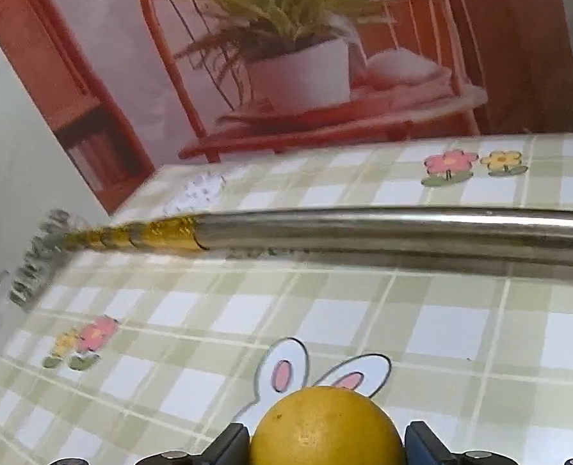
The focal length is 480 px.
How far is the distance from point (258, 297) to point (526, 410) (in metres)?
0.177

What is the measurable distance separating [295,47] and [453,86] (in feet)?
0.652

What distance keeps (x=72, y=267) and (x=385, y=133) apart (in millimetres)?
411

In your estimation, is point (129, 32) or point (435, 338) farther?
point (129, 32)

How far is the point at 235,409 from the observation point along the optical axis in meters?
0.232

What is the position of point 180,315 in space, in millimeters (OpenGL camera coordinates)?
(-74, -55, -321)

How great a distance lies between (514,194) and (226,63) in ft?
1.520

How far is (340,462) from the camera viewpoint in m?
0.112

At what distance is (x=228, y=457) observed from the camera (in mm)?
110

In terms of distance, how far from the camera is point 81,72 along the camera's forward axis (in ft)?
2.353

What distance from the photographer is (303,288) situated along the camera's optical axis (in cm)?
28.8

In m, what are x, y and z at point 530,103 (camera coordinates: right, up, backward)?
(0.281, 0.165, -0.504)

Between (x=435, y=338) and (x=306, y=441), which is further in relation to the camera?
(x=435, y=338)

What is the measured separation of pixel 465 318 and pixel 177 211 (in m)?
0.324

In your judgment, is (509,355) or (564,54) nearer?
(509,355)

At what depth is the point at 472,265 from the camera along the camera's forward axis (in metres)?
0.245

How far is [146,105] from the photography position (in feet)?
2.374

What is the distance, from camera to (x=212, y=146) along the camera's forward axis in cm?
73.5

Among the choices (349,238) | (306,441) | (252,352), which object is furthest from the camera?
(349,238)

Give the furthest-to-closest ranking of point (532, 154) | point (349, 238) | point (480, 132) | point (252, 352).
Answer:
point (480, 132), point (532, 154), point (349, 238), point (252, 352)

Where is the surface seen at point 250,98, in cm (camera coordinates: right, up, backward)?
(-5.3, 18.9, -65.5)

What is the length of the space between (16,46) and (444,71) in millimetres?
711

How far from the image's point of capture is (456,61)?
0.513m
